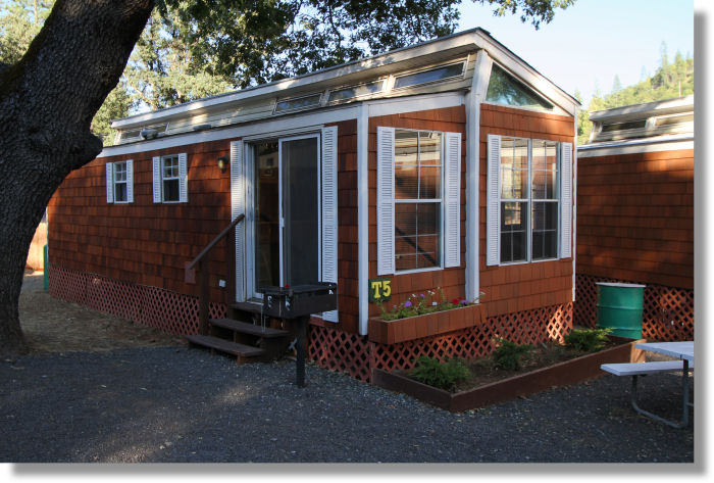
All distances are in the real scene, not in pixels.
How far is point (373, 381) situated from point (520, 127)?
3.37 m

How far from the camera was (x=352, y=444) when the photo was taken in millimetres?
4012

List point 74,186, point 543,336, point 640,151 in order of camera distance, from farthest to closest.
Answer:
point 74,186 > point 640,151 > point 543,336

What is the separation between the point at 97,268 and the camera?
393 inches

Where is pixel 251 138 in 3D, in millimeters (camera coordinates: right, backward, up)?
(-1213, -6711, 1184)

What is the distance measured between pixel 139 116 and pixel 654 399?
1119 centimetres

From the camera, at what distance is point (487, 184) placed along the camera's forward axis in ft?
20.7

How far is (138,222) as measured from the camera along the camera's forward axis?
887 centimetres

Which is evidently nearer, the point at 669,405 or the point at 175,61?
the point at 669,405

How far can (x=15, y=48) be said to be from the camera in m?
22.0

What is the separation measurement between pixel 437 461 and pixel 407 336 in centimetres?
166

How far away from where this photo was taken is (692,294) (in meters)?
8.20

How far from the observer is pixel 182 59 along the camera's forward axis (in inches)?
884

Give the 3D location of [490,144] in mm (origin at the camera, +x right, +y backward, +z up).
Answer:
(1436, -6301, 1045)

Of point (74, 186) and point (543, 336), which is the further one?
point (74, 186)

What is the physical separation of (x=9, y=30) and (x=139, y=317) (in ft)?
66.2

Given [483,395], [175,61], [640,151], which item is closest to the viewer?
[483,395]

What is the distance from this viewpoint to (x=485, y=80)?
6.24 m

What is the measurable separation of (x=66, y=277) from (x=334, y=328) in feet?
24.4

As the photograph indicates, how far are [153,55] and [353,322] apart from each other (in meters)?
19.9

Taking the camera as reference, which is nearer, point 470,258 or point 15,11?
point 470,258

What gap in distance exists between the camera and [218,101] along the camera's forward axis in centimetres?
1036

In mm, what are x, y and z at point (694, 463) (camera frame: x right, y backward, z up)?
(2242, -3885, -1472)
